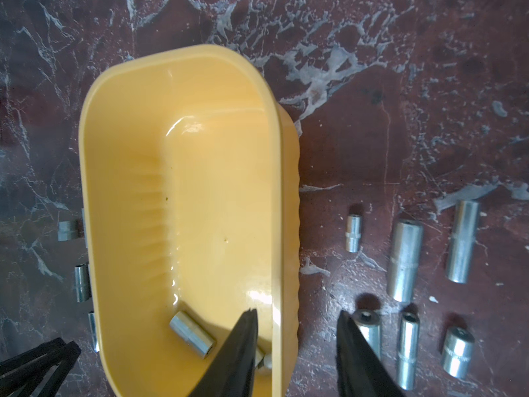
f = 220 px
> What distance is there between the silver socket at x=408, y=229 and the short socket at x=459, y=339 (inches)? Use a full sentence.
The straight-line distance between the silver socket at x=408, y=229 and the short socket at x=459, y=339 is 2.8 in.
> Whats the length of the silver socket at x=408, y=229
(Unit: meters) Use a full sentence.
Based on the photo, the length of the silver socket at x=408, y=229 is estimated at 0.050 m.
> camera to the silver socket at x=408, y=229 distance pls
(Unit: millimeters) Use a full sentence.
In this image, the depth of the silver socket at x=408, y=229 is roughly 138 mm.
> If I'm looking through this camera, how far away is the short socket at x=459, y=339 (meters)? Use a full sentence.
The short socket at x=459, y=339 is at a depth of 0.138 m.
